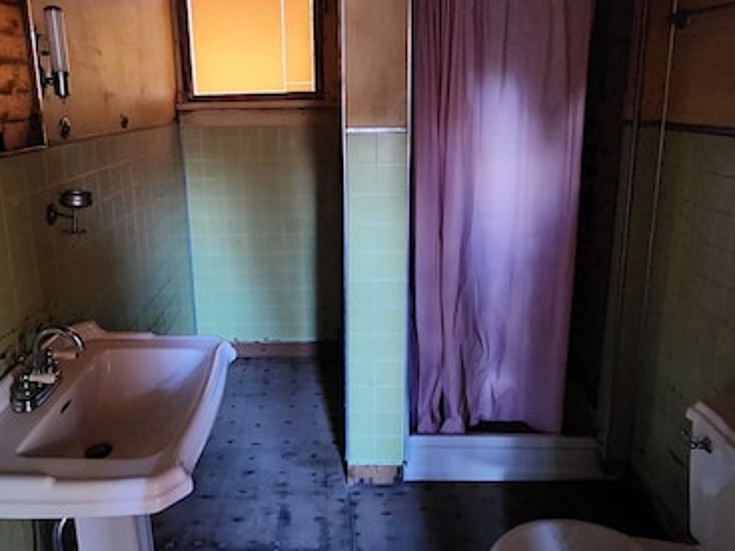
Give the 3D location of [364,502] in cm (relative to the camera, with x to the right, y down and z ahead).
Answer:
(-3, 83, 215)

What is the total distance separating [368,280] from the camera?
197 centimetres

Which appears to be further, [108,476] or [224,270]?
[224,270]

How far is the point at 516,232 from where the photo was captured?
6.89 ft

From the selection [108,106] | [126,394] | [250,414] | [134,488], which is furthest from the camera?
[250,414]

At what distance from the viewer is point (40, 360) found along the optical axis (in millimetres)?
1287

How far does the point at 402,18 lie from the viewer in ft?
5.46

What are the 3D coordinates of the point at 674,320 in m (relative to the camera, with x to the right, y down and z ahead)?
(0.99, 0.13, 1.84)

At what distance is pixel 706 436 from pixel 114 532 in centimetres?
141

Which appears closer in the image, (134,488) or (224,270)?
(134,488)

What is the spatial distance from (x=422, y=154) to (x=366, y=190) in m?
0.28

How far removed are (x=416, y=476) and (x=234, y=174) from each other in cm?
170

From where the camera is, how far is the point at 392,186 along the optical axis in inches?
73.0

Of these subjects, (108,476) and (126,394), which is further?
(126,394)

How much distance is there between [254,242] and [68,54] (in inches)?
60.6

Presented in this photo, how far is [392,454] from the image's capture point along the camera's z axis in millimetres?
2211

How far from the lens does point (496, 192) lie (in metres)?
2.05

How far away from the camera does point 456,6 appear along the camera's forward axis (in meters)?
1.80

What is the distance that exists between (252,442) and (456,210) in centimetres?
137

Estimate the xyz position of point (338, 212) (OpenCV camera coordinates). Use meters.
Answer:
(-0.17, -0.37, 2.89)

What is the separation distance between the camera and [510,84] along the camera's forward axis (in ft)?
6.27

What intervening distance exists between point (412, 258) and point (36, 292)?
1.33 metres

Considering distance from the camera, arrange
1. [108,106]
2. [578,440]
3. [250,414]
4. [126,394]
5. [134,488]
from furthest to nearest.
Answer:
[250,414]
[578,440]
[108,106]
[126,394]
[134,488]
